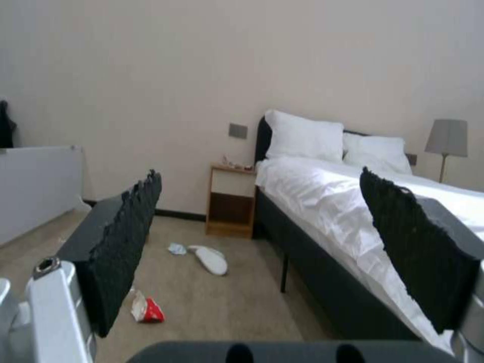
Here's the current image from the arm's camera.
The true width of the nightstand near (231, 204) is 0.407 m.
